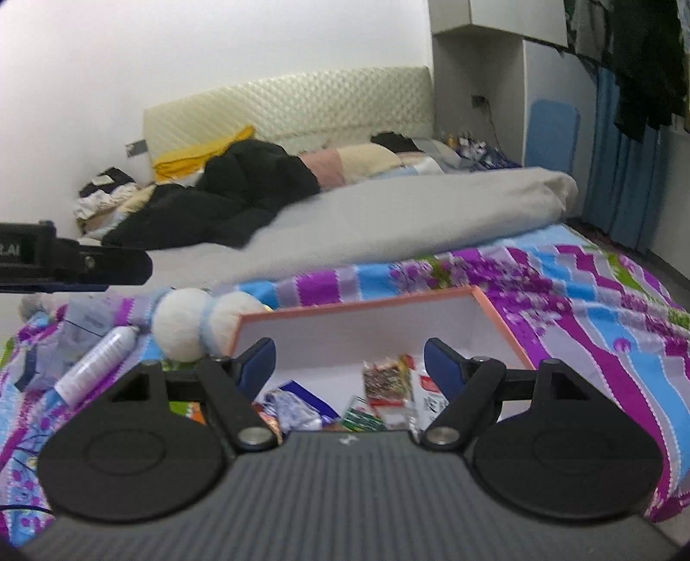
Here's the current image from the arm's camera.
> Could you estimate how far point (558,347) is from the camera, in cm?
43.0 cm
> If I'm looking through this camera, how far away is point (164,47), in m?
1.413 m
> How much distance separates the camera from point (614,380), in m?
0.340 m
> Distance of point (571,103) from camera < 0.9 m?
no
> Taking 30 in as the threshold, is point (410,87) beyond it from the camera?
yes
